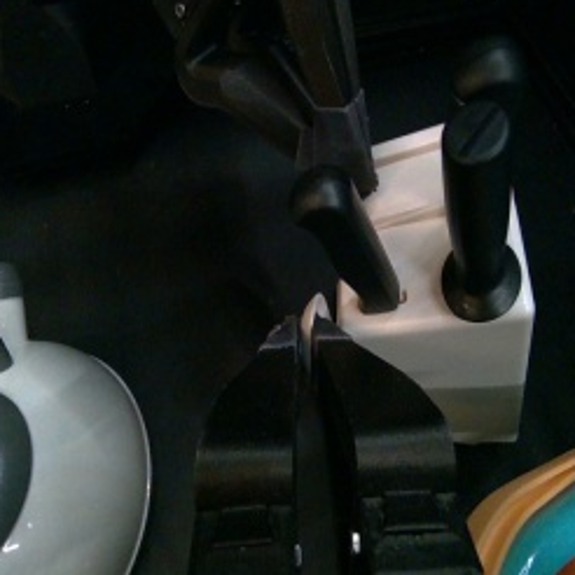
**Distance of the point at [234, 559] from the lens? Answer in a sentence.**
From where the picture was taken, the point at [234, 559] is about 7 cm away.

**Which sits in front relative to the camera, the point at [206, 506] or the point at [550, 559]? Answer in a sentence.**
Of the point at [206, 506] and the point at [550, 559], nearest the camera position is the point at [206, 506].

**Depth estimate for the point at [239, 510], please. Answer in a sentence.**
The depth at the point at [239, 510] is 7 cm.

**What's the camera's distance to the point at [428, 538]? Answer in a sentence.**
From the lens, the point at [428, 538] is about 7 cm away.

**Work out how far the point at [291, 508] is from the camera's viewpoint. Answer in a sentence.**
The camera is separated from the point at [291, 508] by 7 cm.

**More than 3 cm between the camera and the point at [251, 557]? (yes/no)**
yes

